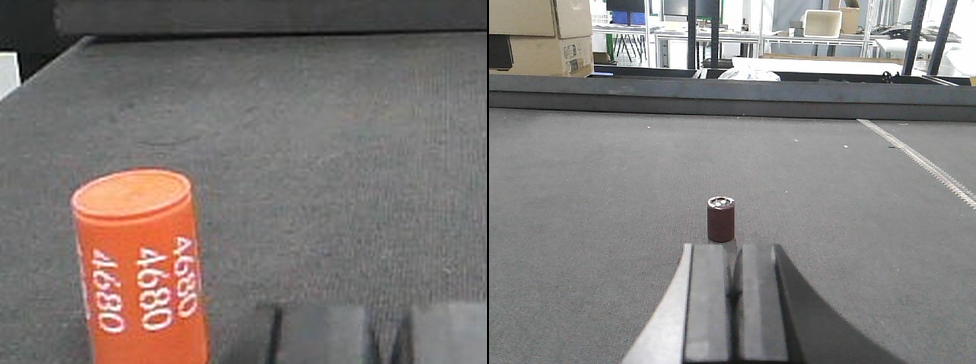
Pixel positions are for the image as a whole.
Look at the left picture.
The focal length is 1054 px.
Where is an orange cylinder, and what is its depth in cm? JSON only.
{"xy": [143, 282], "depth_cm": 38.6}
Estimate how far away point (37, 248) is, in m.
0.53
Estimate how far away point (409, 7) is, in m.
0.93
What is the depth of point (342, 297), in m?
0.47
